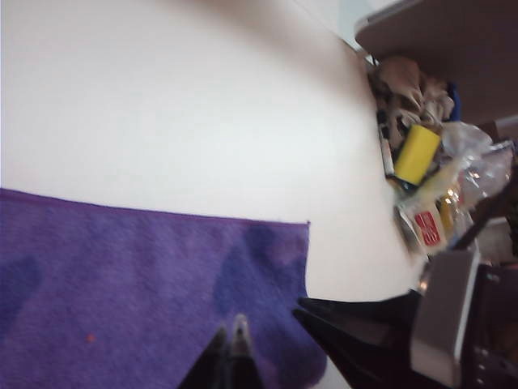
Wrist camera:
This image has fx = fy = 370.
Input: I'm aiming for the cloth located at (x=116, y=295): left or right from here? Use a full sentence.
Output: In the photo, the cloth located at (x=116, y=295) is found to the left of the gripper.
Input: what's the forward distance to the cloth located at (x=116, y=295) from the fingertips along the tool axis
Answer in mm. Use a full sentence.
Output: The along-axis distance from the fingertips to the cloth located at (x=116, y=295) works out to 92 mm.
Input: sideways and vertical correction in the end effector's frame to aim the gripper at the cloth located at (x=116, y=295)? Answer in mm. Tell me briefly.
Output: The gripper should go 78 mm left and 74 mm down.
